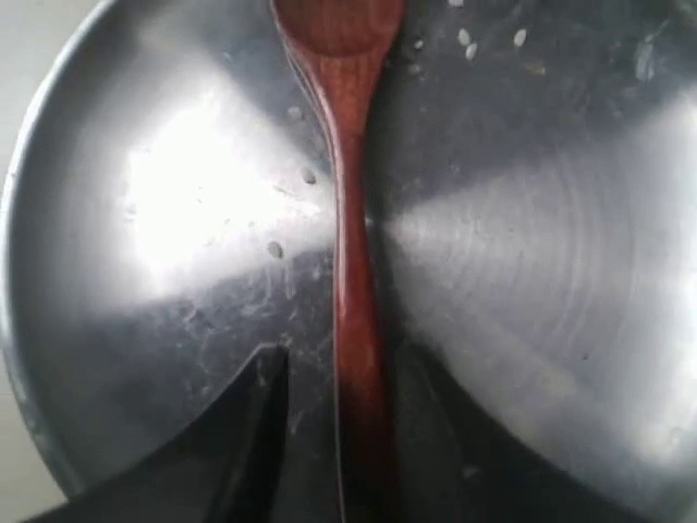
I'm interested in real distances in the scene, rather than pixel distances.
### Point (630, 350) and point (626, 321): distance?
about 0.7 cm

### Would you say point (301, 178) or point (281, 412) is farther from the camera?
point (301, 178)

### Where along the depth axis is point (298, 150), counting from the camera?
about 14.5 cm

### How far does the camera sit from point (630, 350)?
about 13.1 cm

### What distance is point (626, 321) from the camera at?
about 13.2 cm

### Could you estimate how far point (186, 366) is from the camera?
about 13.7 cm

